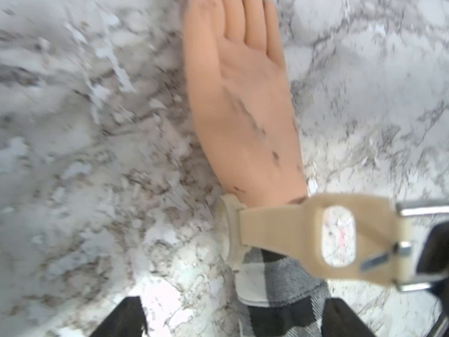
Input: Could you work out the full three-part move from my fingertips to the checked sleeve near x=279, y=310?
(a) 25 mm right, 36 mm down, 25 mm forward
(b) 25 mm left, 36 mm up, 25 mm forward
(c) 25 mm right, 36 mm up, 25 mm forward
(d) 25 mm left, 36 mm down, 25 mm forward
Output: a
